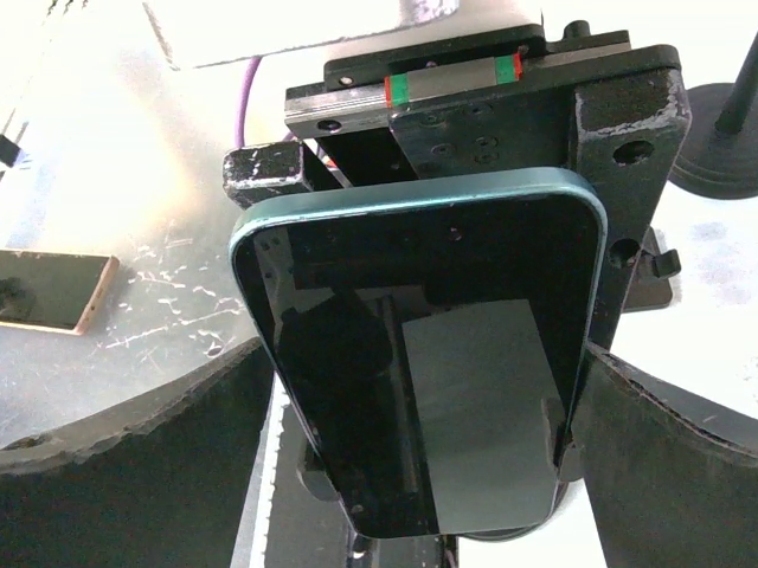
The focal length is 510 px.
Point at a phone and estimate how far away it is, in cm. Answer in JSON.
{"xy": [417, 283], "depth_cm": 9.9}
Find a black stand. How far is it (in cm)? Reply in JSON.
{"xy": [742, 150], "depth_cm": 39.6}
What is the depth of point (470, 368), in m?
0.12
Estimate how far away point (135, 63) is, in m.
0.64
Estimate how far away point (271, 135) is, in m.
0.53
